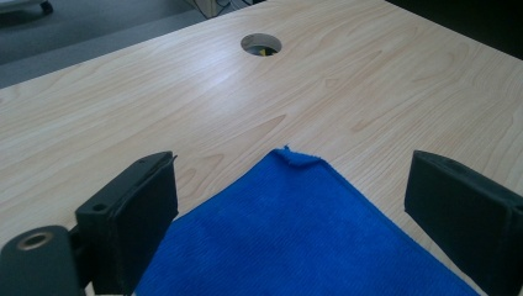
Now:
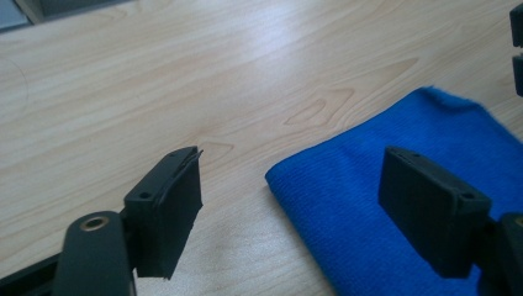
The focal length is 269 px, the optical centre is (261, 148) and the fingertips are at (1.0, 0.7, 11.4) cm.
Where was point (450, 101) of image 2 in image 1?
[296, 160]
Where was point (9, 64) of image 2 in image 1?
out of view
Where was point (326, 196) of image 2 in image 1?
[171, 276]
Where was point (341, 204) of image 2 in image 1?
[187, 279]
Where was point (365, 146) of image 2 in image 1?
[222, 213]
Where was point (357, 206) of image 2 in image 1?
[206, 277]
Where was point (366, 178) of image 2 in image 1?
[221, 245]
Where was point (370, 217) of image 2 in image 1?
[223, 284]
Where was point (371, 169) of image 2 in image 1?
[225, 236]
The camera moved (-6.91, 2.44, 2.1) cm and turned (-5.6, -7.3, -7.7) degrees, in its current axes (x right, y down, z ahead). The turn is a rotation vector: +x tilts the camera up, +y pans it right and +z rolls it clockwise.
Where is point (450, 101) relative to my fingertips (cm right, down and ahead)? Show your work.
In image 1: (296, 160)
Lens distortion: small
Without the rotation = (296, 160) rotated by (5.6, 7.3, 7.7) degrees = (331, 141)
Disparity in x = 331 - 450 = -119 px
Pixels from centre = 331 - 261 = 70 px
Depth = (focal length * move right - pixels from centre * move ahead) / disparity = (269 * (-6.91) - 70 * 2.1) / (-119) = (-1858.79 - 147) / (-119) = -2005.79 / (-119) = 16.9 cm
Right of the camera = (x - centre x) * depth / focal length = (450 - 261) * 16.9 / 269 = 11.9 cm
Down from the camera = (y - centre y) * depth / focal length = (101 - 148) * 16.9 / 269 = -3.0 cm
Offset = (right, down, depth) - fingertips = (11.9, -3.0, 16.9) - (1.0, 0.7, 11.4) = (10.9, -3.7, 5.5) cm
Between the fingers? no
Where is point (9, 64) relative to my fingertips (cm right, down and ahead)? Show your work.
In image 1: out of view, so can't triangulate
Depth ≈ 19.8 cm
Right of the camera ≈ -18.8 cm
Down from the camera ≈ -6.2 cm
Offset = (right, down, depth) - fingertips = (-18.8, -6.2, 19.8) - (1.0, 0.7, 11.4) = (-19.8, -6.9, 8.4) cm
Between the fingers? no
